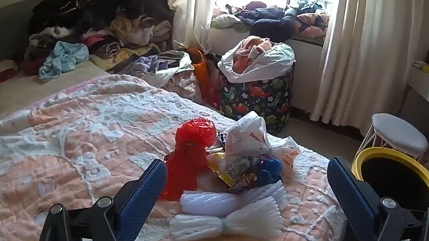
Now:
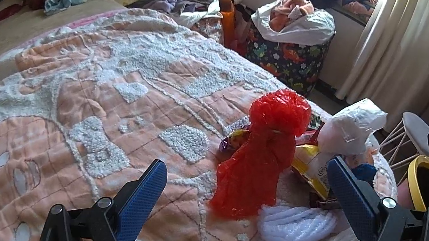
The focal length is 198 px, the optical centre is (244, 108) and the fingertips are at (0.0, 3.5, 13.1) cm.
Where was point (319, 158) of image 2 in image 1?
[226, 159]
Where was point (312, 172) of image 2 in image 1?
[221, 169]
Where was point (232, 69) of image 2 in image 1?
[181, 113]
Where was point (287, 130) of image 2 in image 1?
[195, 142]
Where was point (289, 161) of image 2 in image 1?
[202, 163]
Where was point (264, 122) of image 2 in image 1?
[181, 139]
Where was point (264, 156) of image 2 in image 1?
[183, 161]
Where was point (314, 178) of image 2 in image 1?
[223, 173]
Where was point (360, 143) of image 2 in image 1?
[244, 142]
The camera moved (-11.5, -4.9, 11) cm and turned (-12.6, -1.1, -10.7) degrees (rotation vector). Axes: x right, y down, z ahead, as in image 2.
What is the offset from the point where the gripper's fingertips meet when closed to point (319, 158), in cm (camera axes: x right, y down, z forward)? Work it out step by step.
Same point in image 1: (226, 159)
Lens distortion: too large to triangulate
Depth ≈ 20.4 cm
Right of the camera ≈ 8.4 cm
Down from the camera ≈ 5.6 cm
From the fingertips = (right, down, depth) - fingertips = (8.4, 5.6, 20.4) - (0.0, 3.5, 13.1) = (8.4, 2.1, 7.3) cm
Would closing now pinch that exact spot? no
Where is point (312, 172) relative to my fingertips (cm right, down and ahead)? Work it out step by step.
Same point in image 1: (221, 169)
Lens distortion: too large to triangulate
Depth ≈ 19.7 cm
Right of the camera ≈ 7.4 cm
Down from the camera ≈ 6.9 cm
From the fingertips = (right, down, depth) - fingertips = (7.4, 6.9, 19.7) - (0.0, 3.5, 13.1) = (7.4, 3.4, 6.6) cm
Would closing now pinch that exact spot? no
